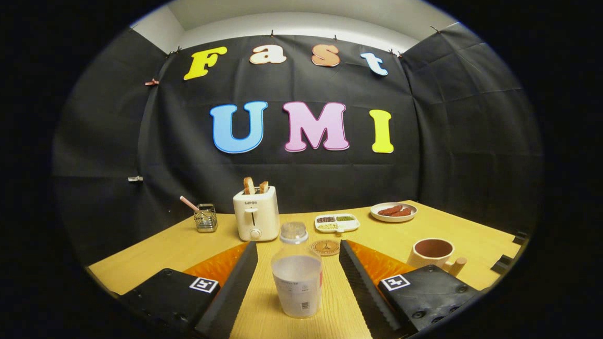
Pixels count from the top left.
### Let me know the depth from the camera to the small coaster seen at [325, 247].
The depth is 42.1 centimetres.

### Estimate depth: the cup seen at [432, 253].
Around 20.0 centimetres.

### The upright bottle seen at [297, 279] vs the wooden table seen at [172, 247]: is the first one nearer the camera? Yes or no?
yes

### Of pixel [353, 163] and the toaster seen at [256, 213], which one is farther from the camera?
Farther: pixel [353, 163]

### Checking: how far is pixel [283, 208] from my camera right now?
Depth: 84.0 centimetres.

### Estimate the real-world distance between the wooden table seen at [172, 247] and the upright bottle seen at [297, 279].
46.9 centimetres or so.

